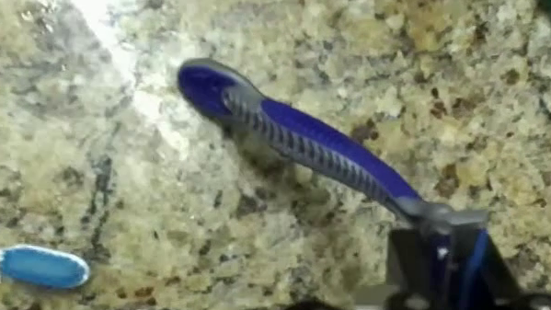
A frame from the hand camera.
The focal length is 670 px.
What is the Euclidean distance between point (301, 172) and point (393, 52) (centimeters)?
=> 6.0 cm
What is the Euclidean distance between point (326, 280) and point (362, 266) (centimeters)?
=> 1.5 cm
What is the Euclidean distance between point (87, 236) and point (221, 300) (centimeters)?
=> 5.0 cm
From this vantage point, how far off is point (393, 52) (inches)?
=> 10.3 in
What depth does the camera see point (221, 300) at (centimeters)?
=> 23.6 cm
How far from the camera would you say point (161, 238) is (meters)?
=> 0.234 m
